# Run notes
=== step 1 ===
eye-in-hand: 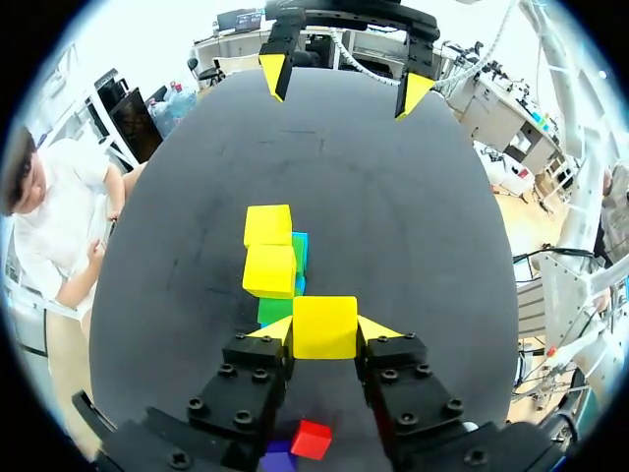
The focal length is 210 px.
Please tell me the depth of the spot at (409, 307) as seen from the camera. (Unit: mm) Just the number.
205
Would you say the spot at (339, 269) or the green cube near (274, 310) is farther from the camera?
spot at (339, 269)
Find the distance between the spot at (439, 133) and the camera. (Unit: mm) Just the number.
355
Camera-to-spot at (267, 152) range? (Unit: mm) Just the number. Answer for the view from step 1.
287
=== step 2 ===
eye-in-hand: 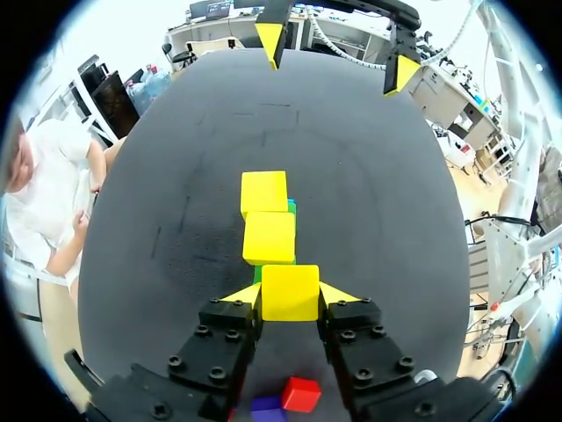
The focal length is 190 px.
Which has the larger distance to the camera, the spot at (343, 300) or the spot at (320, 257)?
spot at (320, 257)
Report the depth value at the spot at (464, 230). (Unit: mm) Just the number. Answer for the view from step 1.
254
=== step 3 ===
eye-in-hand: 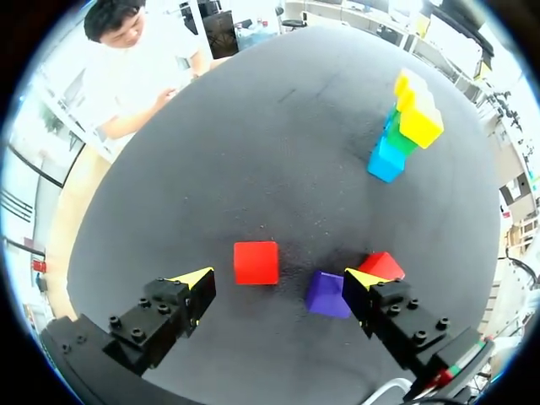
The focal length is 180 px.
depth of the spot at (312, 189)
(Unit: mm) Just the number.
164
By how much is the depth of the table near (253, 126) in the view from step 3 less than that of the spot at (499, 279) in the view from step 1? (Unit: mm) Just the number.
34
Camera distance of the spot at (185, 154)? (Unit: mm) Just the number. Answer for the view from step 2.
232
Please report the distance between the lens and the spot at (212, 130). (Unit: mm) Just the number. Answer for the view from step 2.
253
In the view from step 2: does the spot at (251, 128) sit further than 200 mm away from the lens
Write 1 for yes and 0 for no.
1
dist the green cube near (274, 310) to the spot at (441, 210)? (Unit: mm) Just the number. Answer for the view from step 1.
258
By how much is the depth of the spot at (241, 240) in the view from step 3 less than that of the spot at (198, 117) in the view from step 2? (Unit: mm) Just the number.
114
